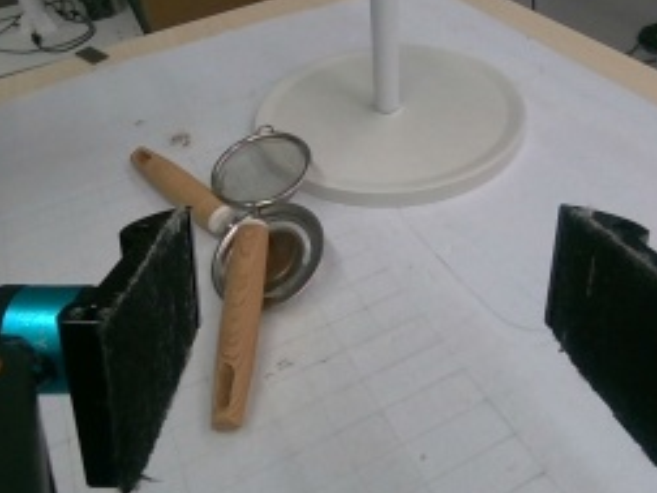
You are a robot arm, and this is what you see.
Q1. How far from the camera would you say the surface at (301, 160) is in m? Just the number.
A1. 0.382

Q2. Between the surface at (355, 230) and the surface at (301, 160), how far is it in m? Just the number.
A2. 0.064

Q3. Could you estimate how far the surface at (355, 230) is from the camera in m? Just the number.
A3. 0.360

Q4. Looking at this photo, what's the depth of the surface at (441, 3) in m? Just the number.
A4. 0.603

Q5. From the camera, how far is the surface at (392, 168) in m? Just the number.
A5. 0.386

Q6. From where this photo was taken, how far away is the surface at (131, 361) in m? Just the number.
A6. 0.075

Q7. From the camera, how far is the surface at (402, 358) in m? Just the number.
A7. 0.291

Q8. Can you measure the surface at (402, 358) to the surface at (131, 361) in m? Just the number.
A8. 0.229

